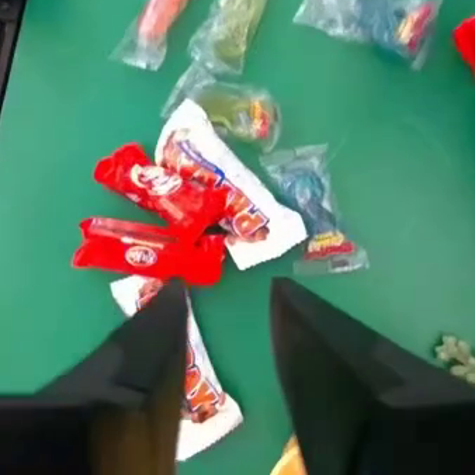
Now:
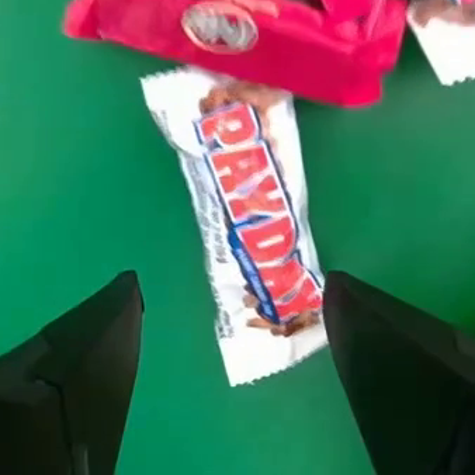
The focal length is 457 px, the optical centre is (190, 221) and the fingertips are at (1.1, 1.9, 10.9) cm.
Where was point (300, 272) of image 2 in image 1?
[198, 378]
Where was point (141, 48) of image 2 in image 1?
[108, 269]
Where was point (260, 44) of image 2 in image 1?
[158, 260]
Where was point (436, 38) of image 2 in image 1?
[237, 250]
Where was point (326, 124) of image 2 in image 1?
[200, 296]
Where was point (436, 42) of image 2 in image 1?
[237, 252]
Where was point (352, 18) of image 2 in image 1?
[191, 244]
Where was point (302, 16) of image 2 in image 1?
[173, 246]
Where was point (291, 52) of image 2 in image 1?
[172, 262]
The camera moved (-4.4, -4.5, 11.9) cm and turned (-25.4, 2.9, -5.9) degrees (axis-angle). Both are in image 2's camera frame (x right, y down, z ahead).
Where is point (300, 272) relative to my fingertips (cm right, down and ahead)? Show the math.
Match in image 1: (198, 378)
Lens distortion: small
Without the rotation = (198, 378) rotated by (25.4, -2.9, 5.9) degrees = (170, 169)
Disparity in x = 170 − 300 = -130 px
Pixels from centre = 170 − 190 = -20 px
Depth = (focal length × move right − pixels from centre × move ahead) ÷ disparity = (457 × (-4.4) − (-20) × 11.9) ÷ (-130) = (-2010.8 − (-238)) ÷ (-130) = -1772.8 ÷ (-130) = 13.6 cm
Right of the camera = (x − centre x) × depth ÷ focal length = (300 − 190) × 13.6 ÷ 457 = 3.3 cm
Down from the camera = (y − centre y) × depth ÷ focal length = (272 − 221) × 13.6 ÷ 457 = 1.5 cm
Offset = (right, down, depth) − fingertips = (3.3, 1.5, 13.6) − (1.1, 1.9, 10.9) = (2.2, -0.4, 2.7) cm
Would the fingertips close on that exact spot? no
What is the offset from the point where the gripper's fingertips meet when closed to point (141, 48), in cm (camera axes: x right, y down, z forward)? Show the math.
Match in image 1: (108, 269)
Lens distortion: small
Without the rotation = (108, 269) rotated by (25.4, -2.9, 5.9) degrees = (84, 49)
Disparity in x = 84 − 141 = -57 px
Pixels from centre = 84 − 190 = -106 px
Depth = (focal length × move right − pixels from centre × move ahead) ÷ disparity = (457 × (-4.4) − (-106) × 11.9) ÷ (-57) = (-2010.8 − (-1261.4)) ÷ (-57) = -749.4 ÷ (-57) = 13.1 cm
Right of the camera = (x − centre x) × depth ÷ focal length = (141 − 190) × 13.1 ÷ 457 = -1.4 cm
Down from the camera = (y − centre y) × depth ÷ focal length = (48 − 221) × 13.1 ÷ 457 = -5.0 cm
Offset = (right, down, depth) − fingertips = (-1.4, -5.0, 13.1) − (1.1, 1.9, 10.9) = (-2.5, -6.9, 2.2) cm
Would the fingertips close on that exact spot? no
